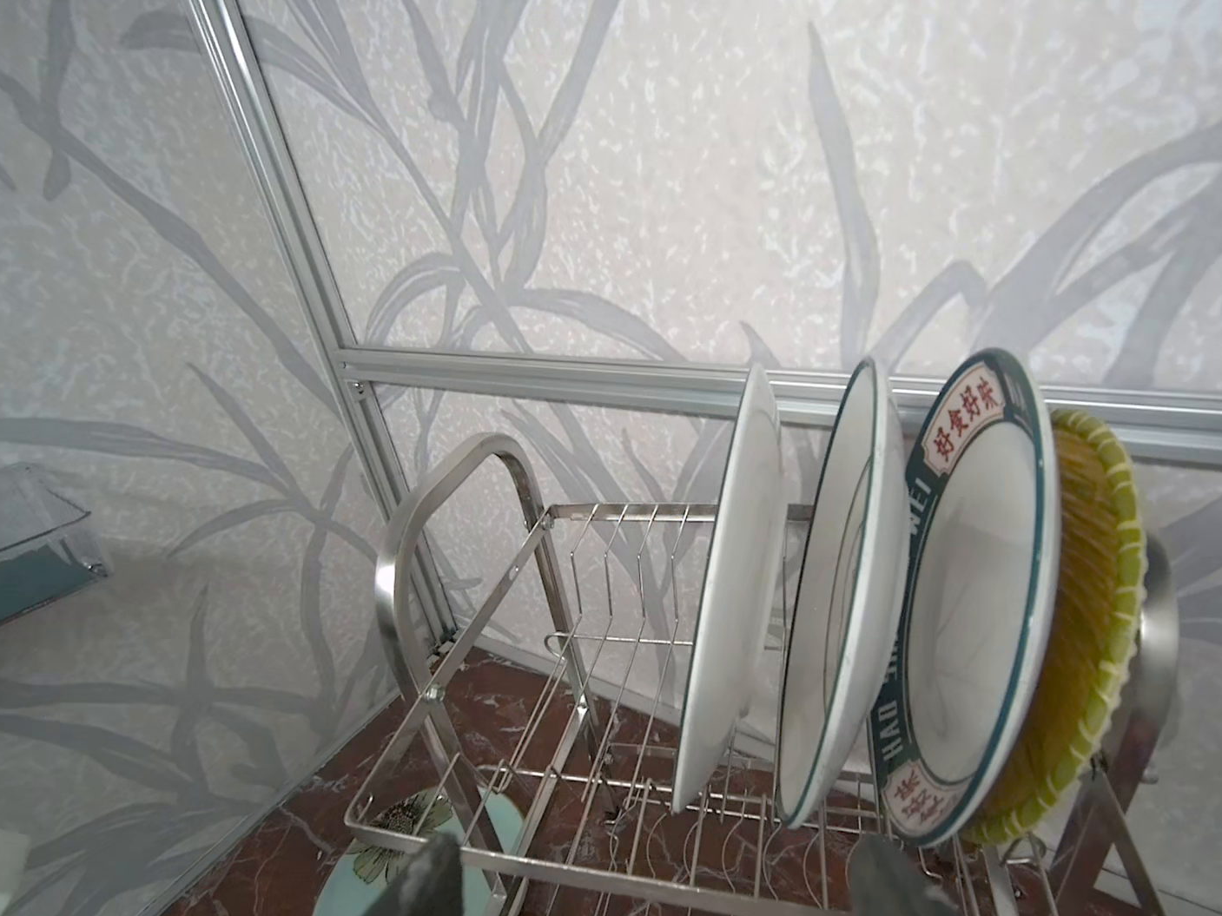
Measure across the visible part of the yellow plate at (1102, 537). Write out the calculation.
Real size ≈ 13.1 cm
Opposite edges: (1030, 829), (1113, 435)
Size in the image = √((1113 − 1030)² + (829 − 435)²) = 403 px
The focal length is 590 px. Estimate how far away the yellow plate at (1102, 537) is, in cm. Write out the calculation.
Depth = focal length × real size / size in the image = 590 × 13.1 / 403 = 19.2 cm
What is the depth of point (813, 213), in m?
0.401
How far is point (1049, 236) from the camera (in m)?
0.343
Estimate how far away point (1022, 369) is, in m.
0.204
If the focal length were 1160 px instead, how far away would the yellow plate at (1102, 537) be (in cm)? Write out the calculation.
Depth = focal length × real size / size in the image = 1160 × 13.1 / 403 = 37.7 cm
